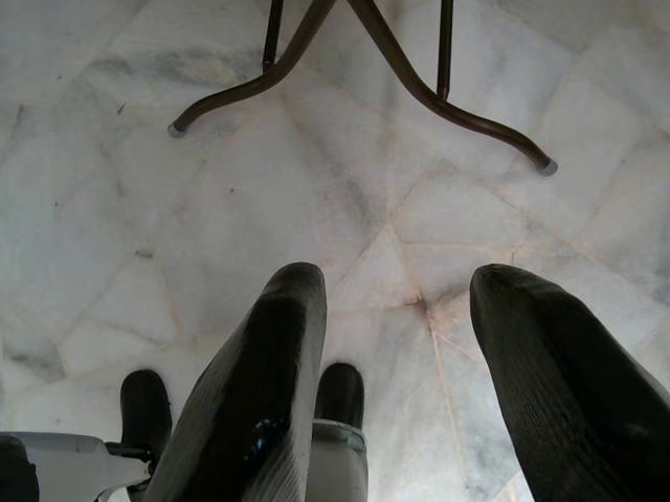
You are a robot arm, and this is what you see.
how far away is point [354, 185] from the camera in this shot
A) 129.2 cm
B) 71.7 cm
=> B
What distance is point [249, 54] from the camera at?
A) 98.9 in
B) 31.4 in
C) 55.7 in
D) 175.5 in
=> B
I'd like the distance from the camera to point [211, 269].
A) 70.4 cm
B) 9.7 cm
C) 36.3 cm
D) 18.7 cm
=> A
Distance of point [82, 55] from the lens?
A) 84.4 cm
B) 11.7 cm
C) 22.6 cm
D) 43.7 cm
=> A
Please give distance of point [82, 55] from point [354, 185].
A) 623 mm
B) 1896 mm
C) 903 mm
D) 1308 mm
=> A
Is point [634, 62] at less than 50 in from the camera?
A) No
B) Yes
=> B
